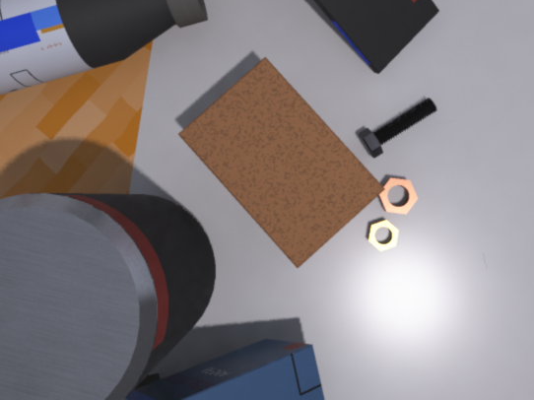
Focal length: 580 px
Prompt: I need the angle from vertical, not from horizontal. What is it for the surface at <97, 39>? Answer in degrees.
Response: 42 deg.

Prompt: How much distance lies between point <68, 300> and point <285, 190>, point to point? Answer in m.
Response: 0.095 meters.

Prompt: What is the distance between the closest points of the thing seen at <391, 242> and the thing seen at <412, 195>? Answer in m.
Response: 0.004 meters.

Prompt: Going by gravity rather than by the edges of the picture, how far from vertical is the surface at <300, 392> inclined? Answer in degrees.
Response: 53 deg.

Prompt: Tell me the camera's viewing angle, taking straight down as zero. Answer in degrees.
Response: 5 deg.

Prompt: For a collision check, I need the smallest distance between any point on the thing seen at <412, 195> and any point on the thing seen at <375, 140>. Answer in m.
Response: 0.012 meters.

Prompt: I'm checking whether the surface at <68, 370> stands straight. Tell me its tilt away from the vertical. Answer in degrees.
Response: 90 deg.

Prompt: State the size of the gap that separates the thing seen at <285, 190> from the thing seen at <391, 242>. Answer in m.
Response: 0.011 meters.

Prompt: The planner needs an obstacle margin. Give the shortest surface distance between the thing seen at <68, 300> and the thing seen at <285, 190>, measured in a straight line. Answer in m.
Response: 0.025 meters.

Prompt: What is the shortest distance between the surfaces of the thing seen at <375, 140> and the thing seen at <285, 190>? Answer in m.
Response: 0.009 meters.

